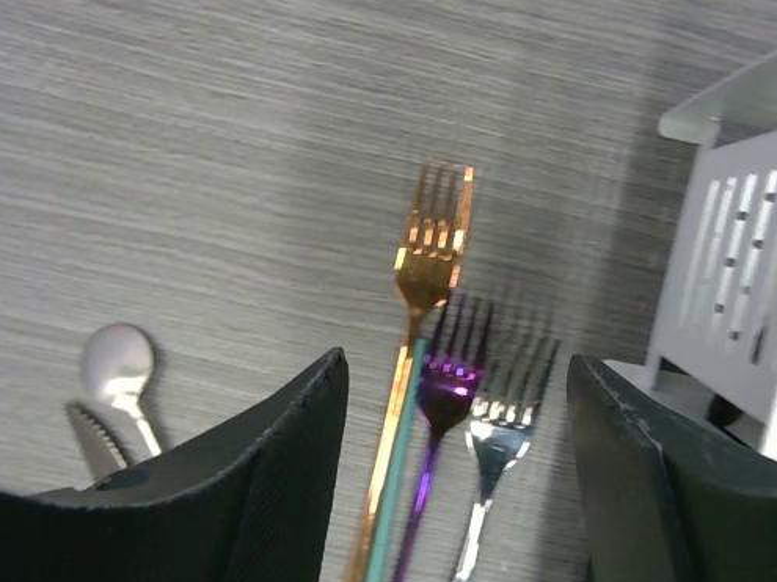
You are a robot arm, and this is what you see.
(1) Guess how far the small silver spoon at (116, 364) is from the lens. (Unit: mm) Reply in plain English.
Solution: Its depth is about 243 millimetres.
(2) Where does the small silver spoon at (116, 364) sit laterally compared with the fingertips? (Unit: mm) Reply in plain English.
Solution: Roughly 140 millimetres left for the small silver spoon at (116, 364).
